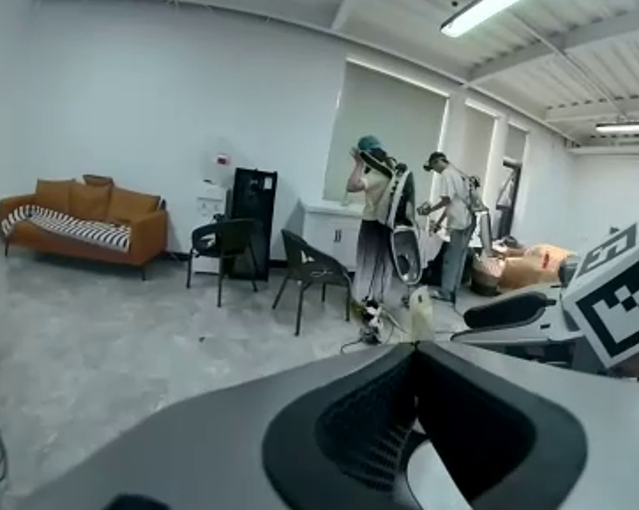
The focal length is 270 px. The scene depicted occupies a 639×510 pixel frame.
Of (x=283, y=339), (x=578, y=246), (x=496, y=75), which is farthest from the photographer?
(x=578, y=246)

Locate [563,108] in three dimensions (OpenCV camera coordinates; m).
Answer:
(3.499, -2.170, 2.446)

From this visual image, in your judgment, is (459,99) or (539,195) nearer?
(459,99)

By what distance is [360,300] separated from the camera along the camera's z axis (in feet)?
7.230

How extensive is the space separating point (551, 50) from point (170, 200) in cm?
406.0

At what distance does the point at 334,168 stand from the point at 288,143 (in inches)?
23.30

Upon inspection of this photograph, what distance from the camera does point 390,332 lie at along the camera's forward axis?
1953 millimetres

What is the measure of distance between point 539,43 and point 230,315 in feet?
12.244

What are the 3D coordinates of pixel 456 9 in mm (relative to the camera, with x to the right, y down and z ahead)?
(1070, -2236, 1579)

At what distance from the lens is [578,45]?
3.626ft

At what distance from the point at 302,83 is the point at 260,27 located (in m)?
0.774

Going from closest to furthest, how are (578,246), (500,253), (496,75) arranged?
(496,75) → (500,253) → (578,246)

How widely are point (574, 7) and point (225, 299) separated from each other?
3766 millimetres

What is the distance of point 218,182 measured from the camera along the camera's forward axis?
2518 mm

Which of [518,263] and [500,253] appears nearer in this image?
[518,263]

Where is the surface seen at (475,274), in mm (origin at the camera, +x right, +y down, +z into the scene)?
(1786, 275, 2752)

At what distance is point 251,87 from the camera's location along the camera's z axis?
8.254 feet

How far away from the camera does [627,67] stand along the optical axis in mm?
1076

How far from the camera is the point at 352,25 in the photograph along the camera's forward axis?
88.01 inches

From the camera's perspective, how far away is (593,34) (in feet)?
3.060

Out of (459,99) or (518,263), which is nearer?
(518,263)

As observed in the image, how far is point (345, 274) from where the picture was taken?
1.937m

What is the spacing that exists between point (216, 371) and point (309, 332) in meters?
0.690
